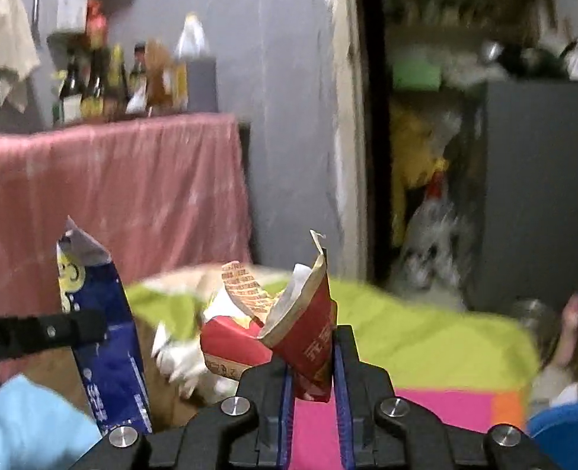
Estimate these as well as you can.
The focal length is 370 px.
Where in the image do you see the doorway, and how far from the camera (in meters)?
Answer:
(478, 113), 1.012m
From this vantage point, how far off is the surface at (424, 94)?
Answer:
1.696m
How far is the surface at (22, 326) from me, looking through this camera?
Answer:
0.125m
